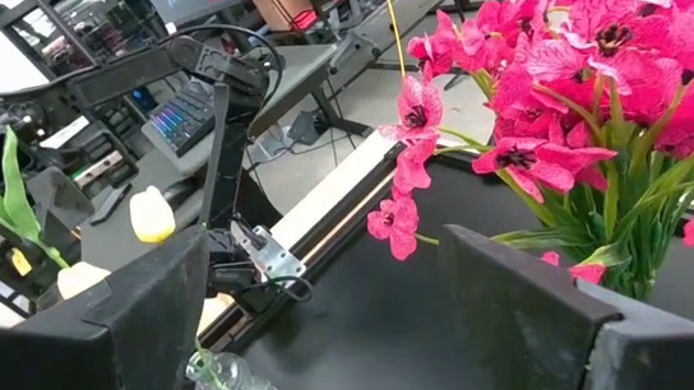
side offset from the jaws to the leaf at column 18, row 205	left: 22.6 cm
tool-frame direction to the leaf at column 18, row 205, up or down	down
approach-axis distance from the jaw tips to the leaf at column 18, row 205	19.5 cm
